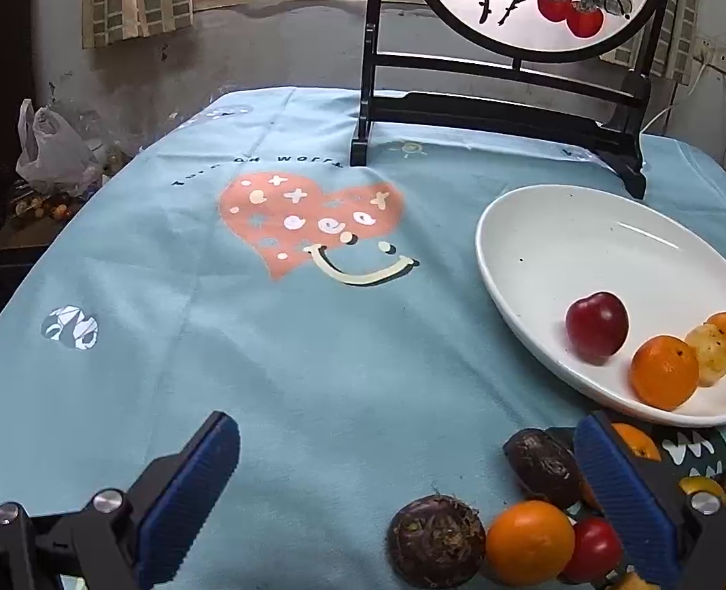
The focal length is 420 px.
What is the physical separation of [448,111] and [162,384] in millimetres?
418

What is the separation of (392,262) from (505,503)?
181 mm

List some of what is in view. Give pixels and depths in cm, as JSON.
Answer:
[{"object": "white oval dish", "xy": [576, 244], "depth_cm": 32.2}, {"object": "brown rough fruit", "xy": [436, 540], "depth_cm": 14.5}, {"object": "dark red fruit", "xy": [596, 327], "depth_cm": 21.2}, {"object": "orange", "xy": [530, 540], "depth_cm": 12.9}, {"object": "small red fruit", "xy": [593, 549], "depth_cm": 13.2}]

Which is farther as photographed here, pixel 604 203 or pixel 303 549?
pixel 604 203

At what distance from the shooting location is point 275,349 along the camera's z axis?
23.6 cm

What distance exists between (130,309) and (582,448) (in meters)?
0.266

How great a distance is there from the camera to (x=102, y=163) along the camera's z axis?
3.156ft

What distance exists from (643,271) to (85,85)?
4.867ft

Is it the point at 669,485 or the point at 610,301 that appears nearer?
the point at 669,485

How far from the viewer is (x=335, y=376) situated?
22.5 centimetres

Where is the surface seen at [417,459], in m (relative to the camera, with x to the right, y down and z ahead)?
(0.025, 0.079, 0.190)

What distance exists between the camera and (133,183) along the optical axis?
14.25 inches

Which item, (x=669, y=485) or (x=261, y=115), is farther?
(x=261, y=115)

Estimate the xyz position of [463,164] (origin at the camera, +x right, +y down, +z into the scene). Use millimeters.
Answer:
(107, -140, 425)

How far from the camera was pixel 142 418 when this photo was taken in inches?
7.73

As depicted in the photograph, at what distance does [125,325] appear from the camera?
0.239 meters

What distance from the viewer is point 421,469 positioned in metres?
0.186

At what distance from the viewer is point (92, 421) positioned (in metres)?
0.190
